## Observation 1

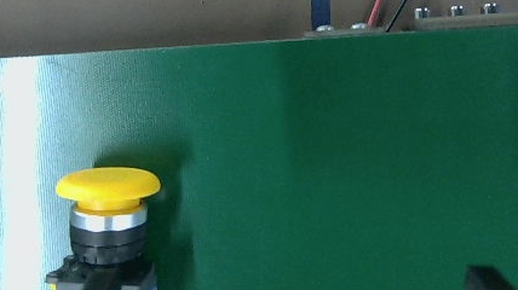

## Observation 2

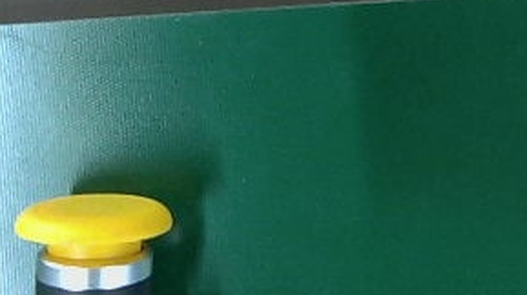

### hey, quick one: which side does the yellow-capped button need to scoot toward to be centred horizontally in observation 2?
Right

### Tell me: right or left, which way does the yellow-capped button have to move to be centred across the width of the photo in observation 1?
Right

